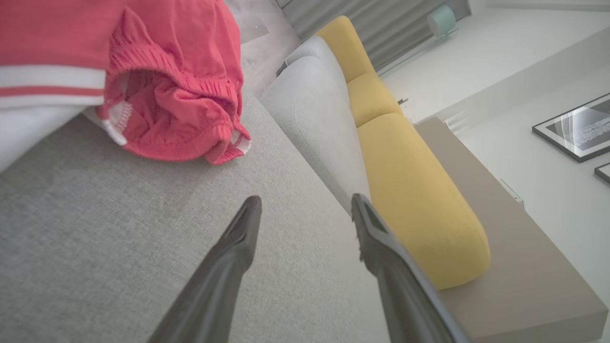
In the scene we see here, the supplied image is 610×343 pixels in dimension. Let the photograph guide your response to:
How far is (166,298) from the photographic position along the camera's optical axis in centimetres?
14.6

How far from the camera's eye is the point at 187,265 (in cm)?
16.5

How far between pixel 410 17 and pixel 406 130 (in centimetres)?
267.1

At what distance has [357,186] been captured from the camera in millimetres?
821

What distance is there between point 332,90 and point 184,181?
46.74 inches

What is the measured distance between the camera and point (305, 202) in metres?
0.355

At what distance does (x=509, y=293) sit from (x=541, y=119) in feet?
4.683

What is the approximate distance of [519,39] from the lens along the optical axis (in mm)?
1909

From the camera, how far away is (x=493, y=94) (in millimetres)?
1700

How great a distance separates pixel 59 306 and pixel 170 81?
145 millimetres

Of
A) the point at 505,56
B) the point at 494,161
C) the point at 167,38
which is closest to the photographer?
the point at 167,38

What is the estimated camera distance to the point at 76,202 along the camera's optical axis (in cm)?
12.7

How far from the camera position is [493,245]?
950mm

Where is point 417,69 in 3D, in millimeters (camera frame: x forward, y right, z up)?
(2689, 1309, 1319)

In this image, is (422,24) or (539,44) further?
(422,24)

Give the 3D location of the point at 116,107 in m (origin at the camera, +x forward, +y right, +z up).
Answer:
(0.149, -0.124, 0.049)

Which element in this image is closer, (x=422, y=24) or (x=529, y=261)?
(x=529, y=261)

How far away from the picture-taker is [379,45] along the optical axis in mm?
3295

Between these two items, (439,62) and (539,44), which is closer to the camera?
(539,44)

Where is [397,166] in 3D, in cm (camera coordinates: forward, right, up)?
(115.1, 45.4, 7.6)

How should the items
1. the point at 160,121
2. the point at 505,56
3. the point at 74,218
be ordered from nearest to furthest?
1. the point at 74,218
2. the point at 160,121
3. the point at 505,56

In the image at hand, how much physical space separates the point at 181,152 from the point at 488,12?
4.065 meters

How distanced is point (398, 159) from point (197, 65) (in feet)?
3.771
